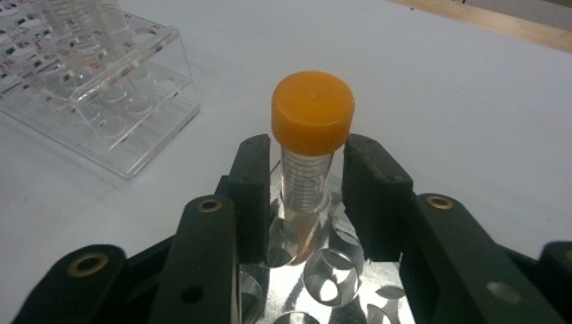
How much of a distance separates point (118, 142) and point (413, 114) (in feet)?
0.741

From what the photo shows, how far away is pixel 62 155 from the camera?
0.212 meters

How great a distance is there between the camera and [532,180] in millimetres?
214

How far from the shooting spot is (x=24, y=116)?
23.1 cm

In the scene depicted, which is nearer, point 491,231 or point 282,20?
point 491,231

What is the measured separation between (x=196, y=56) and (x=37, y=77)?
0.479 ft

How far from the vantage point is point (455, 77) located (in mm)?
281

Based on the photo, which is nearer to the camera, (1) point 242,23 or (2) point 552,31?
(1) point 242,23

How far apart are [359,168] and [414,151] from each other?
157 millimetres

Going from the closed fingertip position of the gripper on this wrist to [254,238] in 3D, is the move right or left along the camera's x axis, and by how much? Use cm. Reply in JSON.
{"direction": "left", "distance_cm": 1.7}

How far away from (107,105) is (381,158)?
171mm

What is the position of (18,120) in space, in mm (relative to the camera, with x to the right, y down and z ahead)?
(-210, -32, 229)

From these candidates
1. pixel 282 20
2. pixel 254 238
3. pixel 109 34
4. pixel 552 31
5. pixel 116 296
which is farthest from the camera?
pixel 552 31

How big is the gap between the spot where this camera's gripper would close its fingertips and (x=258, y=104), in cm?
15.1

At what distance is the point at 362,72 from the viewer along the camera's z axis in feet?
0.921

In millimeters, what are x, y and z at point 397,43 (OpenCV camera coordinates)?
(119, -126, 311)

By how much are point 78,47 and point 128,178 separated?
0.087 meters

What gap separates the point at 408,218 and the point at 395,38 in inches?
11.70

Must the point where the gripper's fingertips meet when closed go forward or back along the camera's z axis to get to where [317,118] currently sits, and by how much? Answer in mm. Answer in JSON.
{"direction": "back", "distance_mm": 44}

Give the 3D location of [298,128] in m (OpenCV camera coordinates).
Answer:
(0.003, -0.008, 0.069)

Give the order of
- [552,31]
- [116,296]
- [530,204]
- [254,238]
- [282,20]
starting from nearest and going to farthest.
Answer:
[116,296] → [254,238] → [530,204] → [282,20] → [552,31]

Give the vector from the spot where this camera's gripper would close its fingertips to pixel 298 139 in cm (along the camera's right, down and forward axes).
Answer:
(-0.6, -1.2, -4.5)

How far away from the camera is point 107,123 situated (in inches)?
7.06

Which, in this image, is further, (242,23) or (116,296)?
(242,23)

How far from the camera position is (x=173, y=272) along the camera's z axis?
0.053 meters

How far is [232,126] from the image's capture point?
23.5cm

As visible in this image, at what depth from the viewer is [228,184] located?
7.8cm
